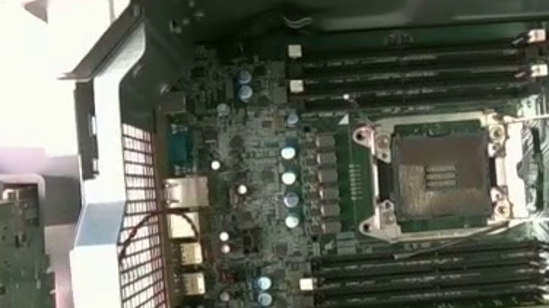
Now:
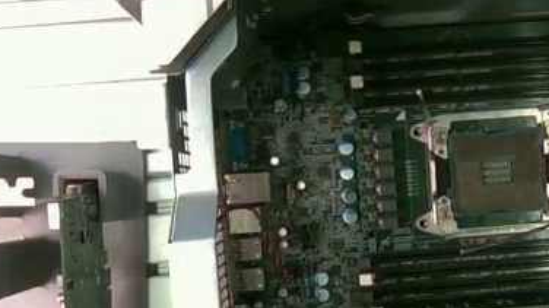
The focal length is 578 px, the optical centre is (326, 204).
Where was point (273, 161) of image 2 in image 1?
[214, 165]
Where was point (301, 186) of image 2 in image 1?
[242, 190]
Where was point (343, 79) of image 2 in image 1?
[285, 83]
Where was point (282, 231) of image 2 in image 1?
[224, 235]
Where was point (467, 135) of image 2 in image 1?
[411, 138]
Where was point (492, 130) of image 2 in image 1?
[436, 134]
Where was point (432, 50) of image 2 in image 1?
[376, 53]
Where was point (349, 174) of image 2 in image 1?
[291, 178]
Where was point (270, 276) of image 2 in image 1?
[213, 280]
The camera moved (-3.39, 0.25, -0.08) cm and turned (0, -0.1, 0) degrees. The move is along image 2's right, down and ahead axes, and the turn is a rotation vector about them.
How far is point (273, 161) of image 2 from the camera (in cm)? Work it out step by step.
Match in image 1: (214, 165)
Lens distortion: small
With the camera's turn undone = (214, 165) rotated by (0, 0.1, 0) degrees = (215, 165)
Disparity in x = 215 − 273 = -58 px
Pixels from centre = 215 − 326 = -111 px
Depth = (focal length × move right − pixels from centre × move ahead) / disparity = (578 × (-3.39) − (-111) × (-0.08)) / (-58) = (-1959.42 − 8.88) / (-58) = -1968.3 / (-58) = 33.9 cm
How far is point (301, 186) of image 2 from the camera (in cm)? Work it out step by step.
Match in image 1: (242, 190)
Lens distortion: small
With the camera's turn undone = (242, 190) rotated by (0, 0.1, 0) degrees = (243, 190)
Disparity in x = 243 − 301 = -58 px
Pixels from centre = 243 − 326 = -83 px
Depth = (focal length × move right − pixels from centre × move ahead) / disparity = (578 × (-3.39) − (-83) × (-0.08)) / (-58) = (-1959.42 − 6.64) / (-58) = -1966.06 / (-58) = 33.9 cm
